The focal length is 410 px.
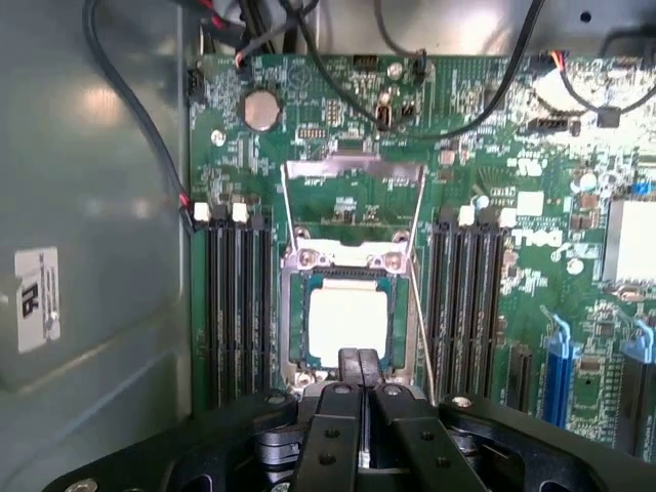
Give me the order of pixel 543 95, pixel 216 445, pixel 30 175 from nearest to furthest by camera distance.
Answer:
pixel 216 445, pixel 30 175, pixel 543 95

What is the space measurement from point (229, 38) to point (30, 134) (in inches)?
4.15

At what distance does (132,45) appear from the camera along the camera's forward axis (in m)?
0.168

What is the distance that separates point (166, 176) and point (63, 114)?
0.076 m

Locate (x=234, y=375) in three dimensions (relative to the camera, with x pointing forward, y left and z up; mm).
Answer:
(239, 55, -74)

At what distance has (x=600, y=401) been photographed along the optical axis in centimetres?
22.6

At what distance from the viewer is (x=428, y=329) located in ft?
0.739

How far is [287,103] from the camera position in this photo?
22.0cm

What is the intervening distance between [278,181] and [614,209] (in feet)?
0.589

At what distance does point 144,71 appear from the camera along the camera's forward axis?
17.8 centimetres

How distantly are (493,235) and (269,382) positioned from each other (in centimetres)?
15.2

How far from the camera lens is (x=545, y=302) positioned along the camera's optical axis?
0.728ft

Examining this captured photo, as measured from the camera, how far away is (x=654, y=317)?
0.219m

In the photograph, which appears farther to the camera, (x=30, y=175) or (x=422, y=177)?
(x=422, y=177)

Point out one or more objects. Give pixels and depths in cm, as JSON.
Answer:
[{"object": "cpu", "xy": [350, 322], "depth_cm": 22.3}, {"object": "socket", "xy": [289, 331], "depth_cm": 23.2}]

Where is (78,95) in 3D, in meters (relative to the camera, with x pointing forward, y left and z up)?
(0.137, 0.086, 0.053)

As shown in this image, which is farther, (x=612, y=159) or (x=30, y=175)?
(x=612, y=159)

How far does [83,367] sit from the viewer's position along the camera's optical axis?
5.82 inches
